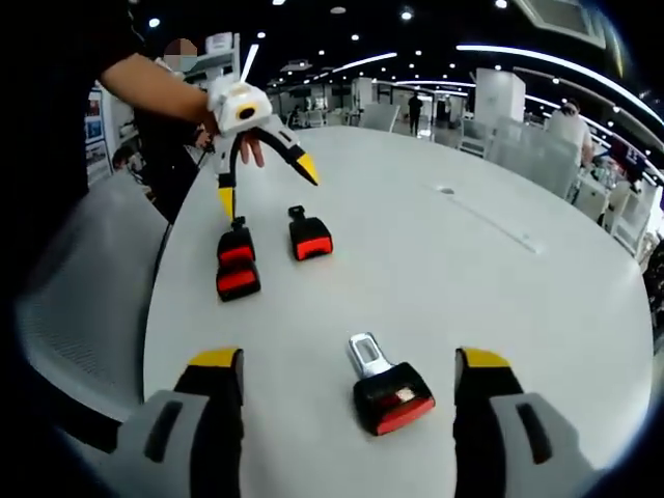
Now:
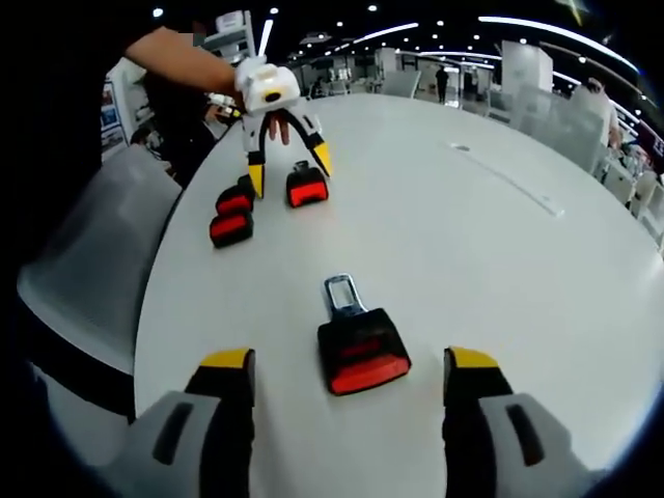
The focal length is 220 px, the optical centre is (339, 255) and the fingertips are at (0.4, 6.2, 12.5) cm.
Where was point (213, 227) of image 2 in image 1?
[219, 281]
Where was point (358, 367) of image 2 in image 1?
[394, 411]
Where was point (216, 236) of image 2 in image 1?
[224, 290]
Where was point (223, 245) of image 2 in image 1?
[231, 298]
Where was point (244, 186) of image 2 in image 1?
[241, 233]
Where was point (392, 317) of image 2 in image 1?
[415, 368]
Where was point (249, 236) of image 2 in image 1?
[257, 289]
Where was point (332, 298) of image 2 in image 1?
[358, 355]
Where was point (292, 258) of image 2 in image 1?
[306, 315]
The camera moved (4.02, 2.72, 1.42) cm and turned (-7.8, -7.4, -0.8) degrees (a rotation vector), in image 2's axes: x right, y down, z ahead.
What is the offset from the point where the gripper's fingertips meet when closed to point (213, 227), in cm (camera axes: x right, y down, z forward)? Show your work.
In image 1: (219, 281)
Lens distortion: too large to triangulate
Estimated depth ≈ 21.8 cm
Right of the camera ≈ -14.3 cm
Down from the camera ≈ -3.1 cm
From the fingertips = (right, down, depth) − fingertips = (-14.3, -3.1, 21.8) − (0.4, 6.2, 12.5) = (-14.7, -9.3, 9.3) cm
Would the fingertips close on that exact spot? no
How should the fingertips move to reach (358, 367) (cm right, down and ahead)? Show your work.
In image 1: (394, 411)
Lens distortion: too large to triangulate
Estimated depth ≈ 10.5 cm
Right of the camera ≈ 1.0 cm
Down from the camera ≈ 5.9 cm
From the fingertips = (right, down, depth) − fingertips = (1.0, 5.9, 10.5) − (0.4, 6.2, 12.5) = (0.6, -0.3, -2.0) cm
Would the fingertips close on that exact spot? yes
